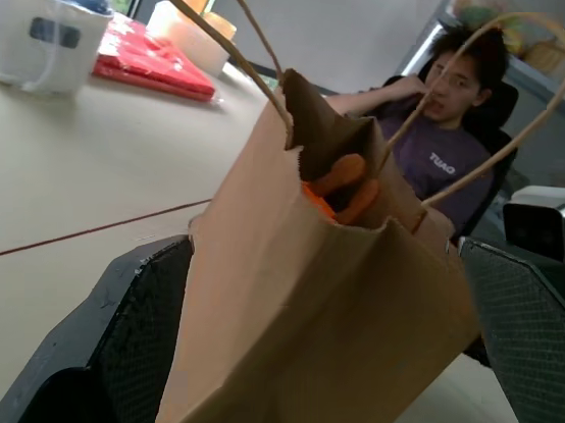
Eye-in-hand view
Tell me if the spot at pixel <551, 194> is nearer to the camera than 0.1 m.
No

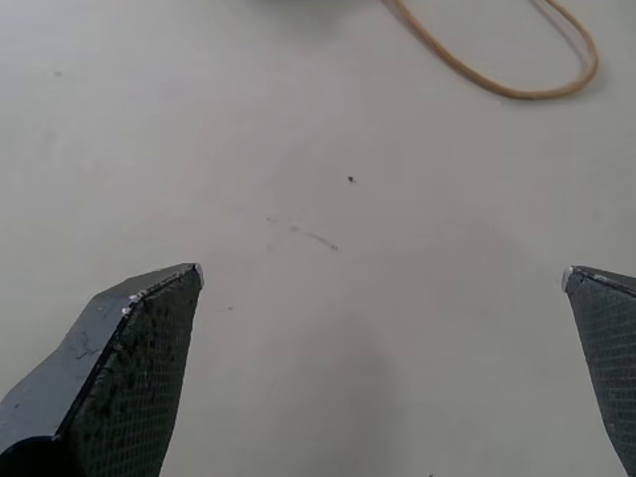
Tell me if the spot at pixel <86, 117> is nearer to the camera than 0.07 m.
No

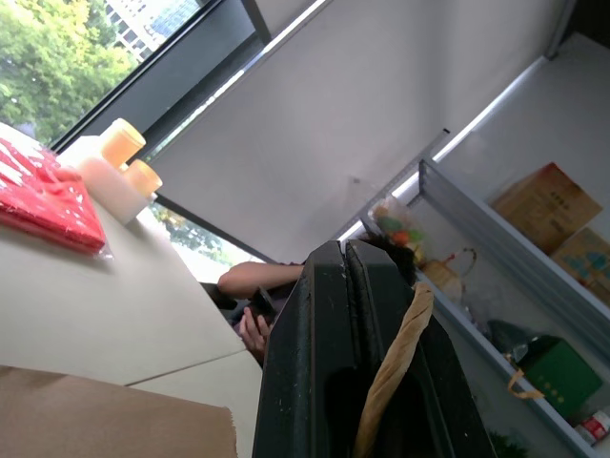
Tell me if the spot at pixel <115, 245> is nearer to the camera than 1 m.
Yes

